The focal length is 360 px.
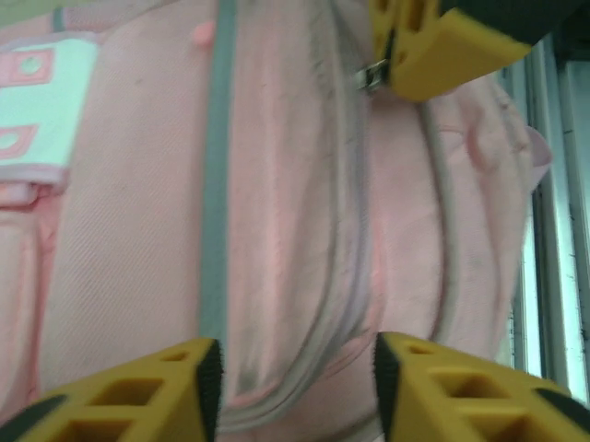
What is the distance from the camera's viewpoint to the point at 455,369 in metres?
0.07

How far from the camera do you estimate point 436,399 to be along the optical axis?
6.1cm

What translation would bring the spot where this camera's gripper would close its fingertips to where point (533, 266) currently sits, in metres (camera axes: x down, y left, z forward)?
(-0.005, -0.155, 0.139)

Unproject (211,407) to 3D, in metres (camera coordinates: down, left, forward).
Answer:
(0.046, 0.020, 0.088)

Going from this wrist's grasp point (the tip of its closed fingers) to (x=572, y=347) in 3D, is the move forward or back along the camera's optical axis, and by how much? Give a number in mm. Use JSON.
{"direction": "forward", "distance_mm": 116}

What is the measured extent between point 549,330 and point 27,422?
0.845 ft

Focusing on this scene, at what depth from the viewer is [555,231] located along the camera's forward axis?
0.24 metres

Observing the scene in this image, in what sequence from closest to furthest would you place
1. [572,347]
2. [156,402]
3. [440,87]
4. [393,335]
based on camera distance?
[156,402] < [393,335] < [440,87] < [572,347]

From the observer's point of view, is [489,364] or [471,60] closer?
[489,364]

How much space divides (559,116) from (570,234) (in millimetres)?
95

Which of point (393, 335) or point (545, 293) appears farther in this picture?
point (545, 293)

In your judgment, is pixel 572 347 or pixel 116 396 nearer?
pixel 116 396

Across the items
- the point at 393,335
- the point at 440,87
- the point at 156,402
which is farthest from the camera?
the point at 440,87

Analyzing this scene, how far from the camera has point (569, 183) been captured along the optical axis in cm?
25.0

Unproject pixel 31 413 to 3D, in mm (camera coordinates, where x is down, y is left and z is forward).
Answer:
(32, 43, 60)

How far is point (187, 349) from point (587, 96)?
0.34 meters

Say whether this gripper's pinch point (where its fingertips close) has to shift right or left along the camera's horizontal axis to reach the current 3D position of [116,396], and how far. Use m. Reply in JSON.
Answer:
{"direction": "left", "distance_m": 0.037}

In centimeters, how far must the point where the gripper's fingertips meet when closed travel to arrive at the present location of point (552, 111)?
28.9

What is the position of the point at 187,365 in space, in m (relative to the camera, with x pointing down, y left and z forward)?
(0.030, 0.022, 0.075)

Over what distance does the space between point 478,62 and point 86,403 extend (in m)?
0.12

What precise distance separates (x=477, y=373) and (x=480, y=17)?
0.269 feet

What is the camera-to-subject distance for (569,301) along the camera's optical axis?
0.721ft

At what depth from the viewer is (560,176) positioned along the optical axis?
0.25 m

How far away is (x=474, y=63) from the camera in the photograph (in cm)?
9.8

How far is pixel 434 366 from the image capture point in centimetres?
7.1

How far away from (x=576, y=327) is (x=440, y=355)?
19.9 cm

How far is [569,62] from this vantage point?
28.4 centimetres
